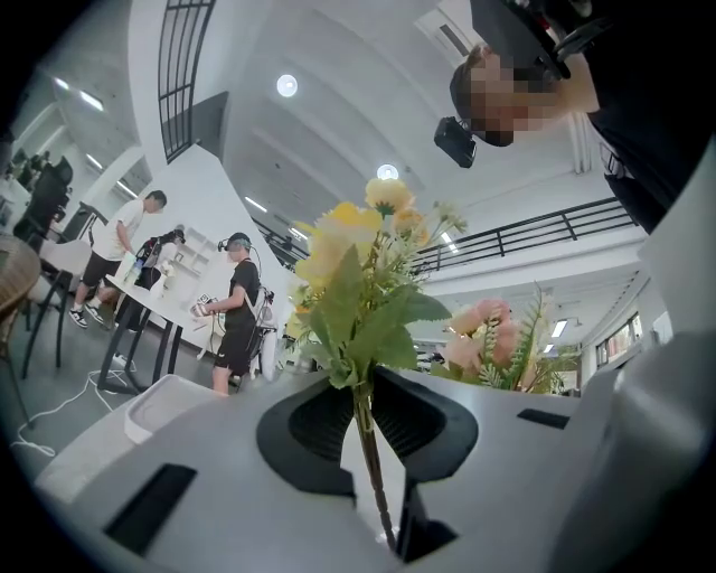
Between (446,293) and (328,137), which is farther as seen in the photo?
(328,137)

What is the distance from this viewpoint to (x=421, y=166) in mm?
3897

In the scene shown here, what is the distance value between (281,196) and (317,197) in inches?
63.84

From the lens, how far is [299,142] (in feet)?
13.243

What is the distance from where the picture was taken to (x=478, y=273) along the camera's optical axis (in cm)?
221.0

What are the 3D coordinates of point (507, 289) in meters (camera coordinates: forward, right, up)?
(1.916, 2.055, -0.072)

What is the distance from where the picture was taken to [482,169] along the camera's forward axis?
326.4 centimetres

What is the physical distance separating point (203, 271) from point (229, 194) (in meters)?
1.752

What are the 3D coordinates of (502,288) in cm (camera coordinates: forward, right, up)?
(192.2, 197.1, -5.6)

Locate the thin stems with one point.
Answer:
[368,459]

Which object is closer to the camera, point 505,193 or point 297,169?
point 505,193

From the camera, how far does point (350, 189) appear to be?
522.6 cm

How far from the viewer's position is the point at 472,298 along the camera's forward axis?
2391mm

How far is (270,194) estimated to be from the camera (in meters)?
5.972

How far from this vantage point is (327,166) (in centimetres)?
464.8

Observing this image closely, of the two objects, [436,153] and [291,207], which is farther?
[291,207]

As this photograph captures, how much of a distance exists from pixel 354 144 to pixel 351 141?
112mm

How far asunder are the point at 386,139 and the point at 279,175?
3.988 metres
